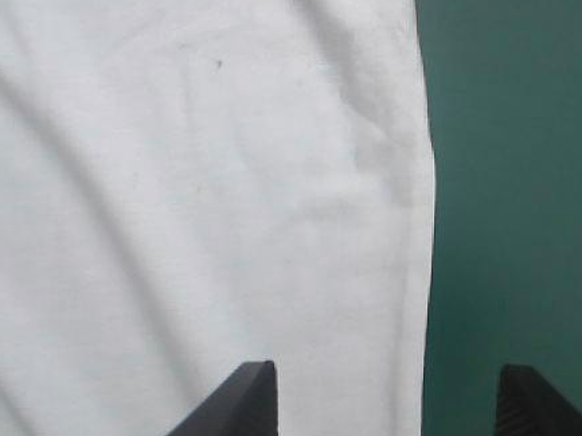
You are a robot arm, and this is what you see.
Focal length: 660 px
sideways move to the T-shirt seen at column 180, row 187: Left by 8 cm.
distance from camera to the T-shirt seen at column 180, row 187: 26 cm.
